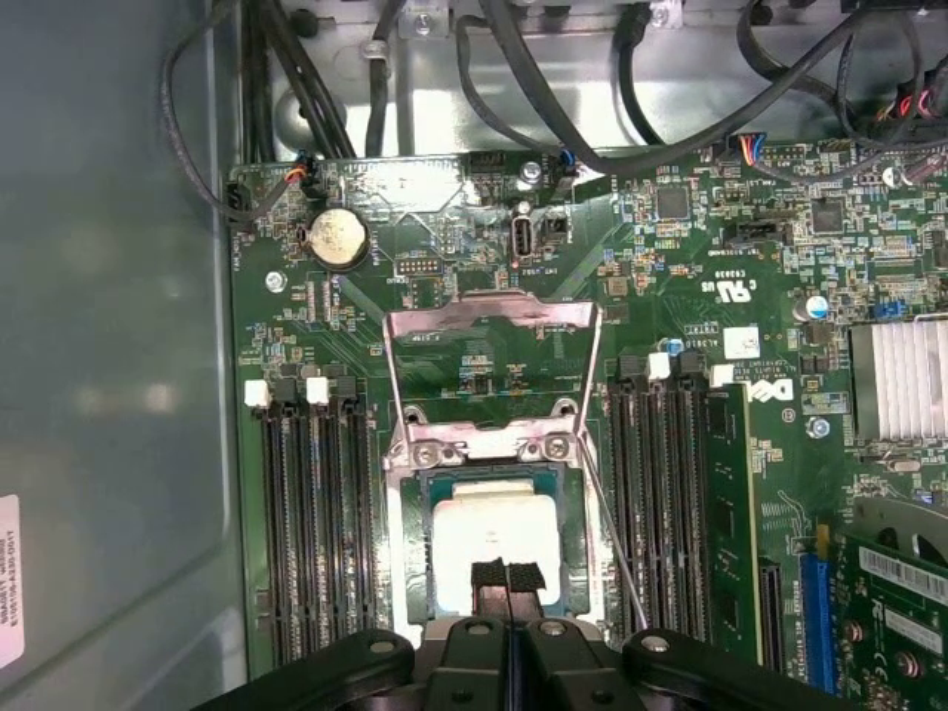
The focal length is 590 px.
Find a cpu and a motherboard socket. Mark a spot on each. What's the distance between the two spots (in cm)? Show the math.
Cpu: at (491, 526), depth ≈ 20.5 cm
Motherboard socket: at (409, 556), depth ≈ 21.0 cm
Gap in the image plane ≈ 3.2 cm
Depth gap = 21.0 - 20.5 = 0.5 cm
Straight-line distance = sqrt(gap in the image plane^2 + depth gap^2) = sqrt(3.2^2 + 0.5^2) = 3.2 cm
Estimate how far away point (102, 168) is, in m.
0.14
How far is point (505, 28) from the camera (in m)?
0.15
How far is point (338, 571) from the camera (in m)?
0.21
